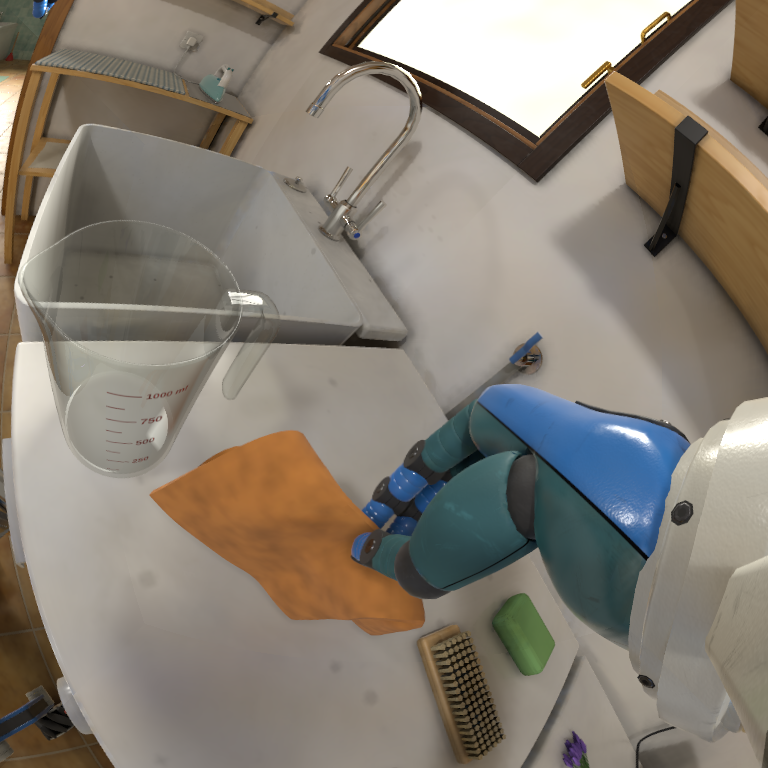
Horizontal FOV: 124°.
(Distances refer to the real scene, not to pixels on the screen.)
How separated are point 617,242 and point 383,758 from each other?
2.163ft

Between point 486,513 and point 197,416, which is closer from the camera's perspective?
point 486,513

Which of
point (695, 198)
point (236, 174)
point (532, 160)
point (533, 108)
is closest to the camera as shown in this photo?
point (695, 198)

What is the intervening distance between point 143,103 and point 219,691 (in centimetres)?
195.5

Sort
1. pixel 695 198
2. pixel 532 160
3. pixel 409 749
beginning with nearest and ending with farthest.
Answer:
pixel 409 749, pixel 695 198, pixel 532 160

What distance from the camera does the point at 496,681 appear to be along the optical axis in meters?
0.283

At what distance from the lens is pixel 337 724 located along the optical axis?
0.180 m

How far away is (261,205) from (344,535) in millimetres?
830

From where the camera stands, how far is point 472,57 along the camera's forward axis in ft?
1.850

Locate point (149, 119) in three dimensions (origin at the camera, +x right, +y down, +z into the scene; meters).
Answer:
(-1.093, -1.233, 1.065)

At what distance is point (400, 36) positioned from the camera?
683 mm

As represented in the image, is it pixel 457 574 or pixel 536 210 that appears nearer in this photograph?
pixel 457 574

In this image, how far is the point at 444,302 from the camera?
610mm

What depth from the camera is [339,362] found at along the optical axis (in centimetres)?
46.8

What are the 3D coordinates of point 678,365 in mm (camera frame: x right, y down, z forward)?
(405, -25, 369)

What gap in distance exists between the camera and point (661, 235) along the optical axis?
0.363 m

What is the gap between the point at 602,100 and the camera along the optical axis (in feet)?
1.208

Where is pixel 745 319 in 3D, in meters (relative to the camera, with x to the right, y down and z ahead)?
(0.490, -0.087, 0.295)

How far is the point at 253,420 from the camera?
0.324 metres

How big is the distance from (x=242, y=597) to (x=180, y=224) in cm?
85.7

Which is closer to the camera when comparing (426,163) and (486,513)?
(486,513)

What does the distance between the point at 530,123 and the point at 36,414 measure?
83.4 cm
